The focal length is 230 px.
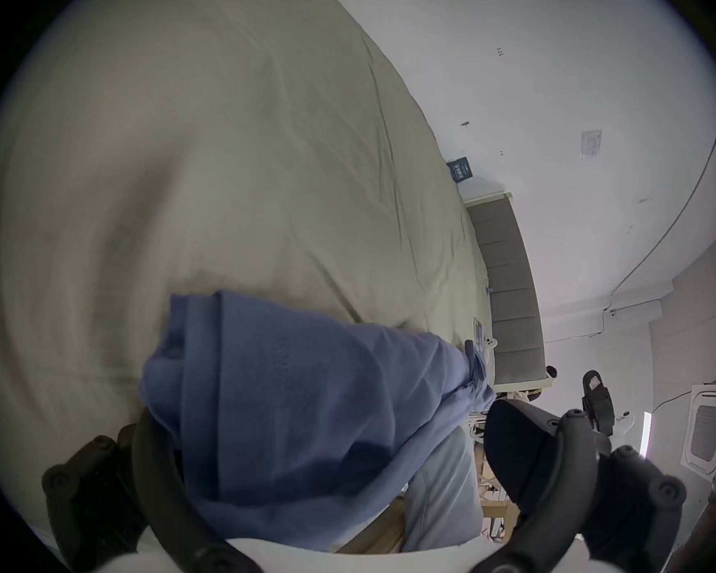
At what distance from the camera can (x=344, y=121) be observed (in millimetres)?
200

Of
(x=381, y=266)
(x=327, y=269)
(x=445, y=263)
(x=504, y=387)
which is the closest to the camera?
(x=327, y=269)

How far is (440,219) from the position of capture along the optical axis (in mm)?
495

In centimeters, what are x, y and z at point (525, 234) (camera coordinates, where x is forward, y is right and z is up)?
(167.7, 146.3, 47.3)

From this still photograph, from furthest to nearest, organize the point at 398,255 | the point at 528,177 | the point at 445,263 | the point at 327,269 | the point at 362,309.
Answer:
1. the point at 528,177
2. the point at 445,263
3. the point at 398,255
4. the point at 362,309
5. the point at 327,269

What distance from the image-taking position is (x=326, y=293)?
0.144 m

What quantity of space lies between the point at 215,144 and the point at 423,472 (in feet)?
1.768

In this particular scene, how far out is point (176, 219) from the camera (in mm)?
73

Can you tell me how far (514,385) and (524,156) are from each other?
4.177 feet

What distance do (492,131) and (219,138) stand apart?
133.3 centimetres

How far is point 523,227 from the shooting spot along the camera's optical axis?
1.592 meters

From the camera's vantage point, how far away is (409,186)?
339 millimetres

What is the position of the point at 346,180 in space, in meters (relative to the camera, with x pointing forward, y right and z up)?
(0.186, -0.010, 0.090)

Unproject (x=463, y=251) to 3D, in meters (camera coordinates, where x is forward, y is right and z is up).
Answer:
(0.720, 0.350, 0.118)

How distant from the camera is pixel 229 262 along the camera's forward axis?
8.9cm

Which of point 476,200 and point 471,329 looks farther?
point 476,200

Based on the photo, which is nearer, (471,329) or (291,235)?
(291,235)

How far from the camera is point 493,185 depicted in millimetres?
1261

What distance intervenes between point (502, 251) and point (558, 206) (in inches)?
32.58

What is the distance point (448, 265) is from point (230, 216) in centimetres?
45.6

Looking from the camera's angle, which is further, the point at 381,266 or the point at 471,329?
the point at 471,329

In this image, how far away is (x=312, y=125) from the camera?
0.157 m

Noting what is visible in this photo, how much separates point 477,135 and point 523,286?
0.833 metres
